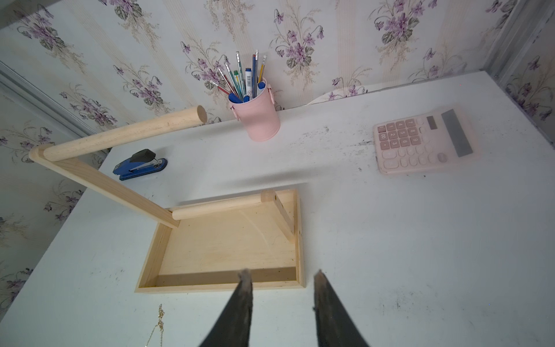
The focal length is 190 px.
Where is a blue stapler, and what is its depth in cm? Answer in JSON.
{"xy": [143, 164], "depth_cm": 56.9}
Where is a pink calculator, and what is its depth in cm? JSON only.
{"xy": [430, 141], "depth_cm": 35.1}
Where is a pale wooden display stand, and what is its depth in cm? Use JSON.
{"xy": [216, 237], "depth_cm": 39.5}
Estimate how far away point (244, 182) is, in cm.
45.2
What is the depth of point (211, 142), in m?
0.56
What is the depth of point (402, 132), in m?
0.39
